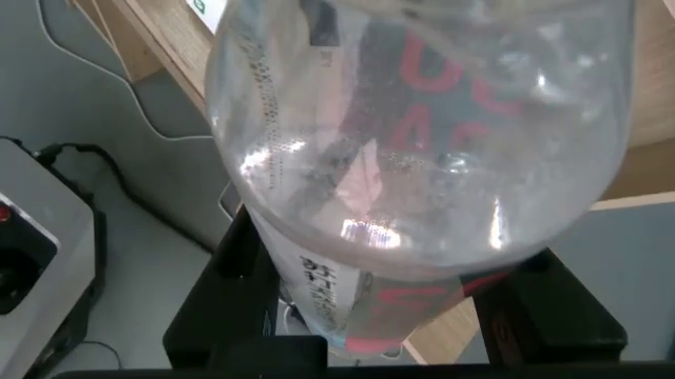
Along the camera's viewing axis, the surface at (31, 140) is 33.1 inches out.
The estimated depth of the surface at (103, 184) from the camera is 35.6 inches.
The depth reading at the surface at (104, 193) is 35.6 inches.
